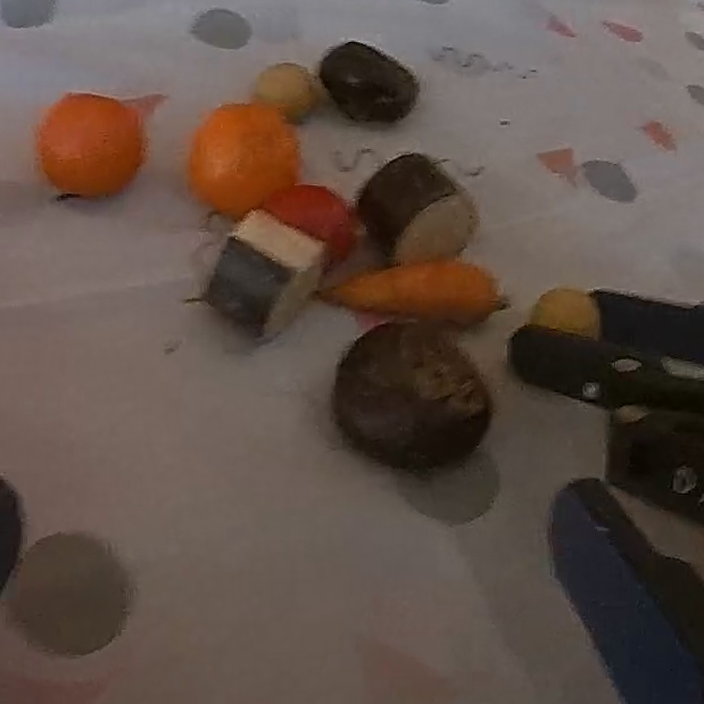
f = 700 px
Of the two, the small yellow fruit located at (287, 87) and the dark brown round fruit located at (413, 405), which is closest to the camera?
dark brown round fruit

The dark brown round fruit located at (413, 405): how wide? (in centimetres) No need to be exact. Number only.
4

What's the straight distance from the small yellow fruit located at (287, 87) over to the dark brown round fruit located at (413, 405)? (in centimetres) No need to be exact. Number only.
16

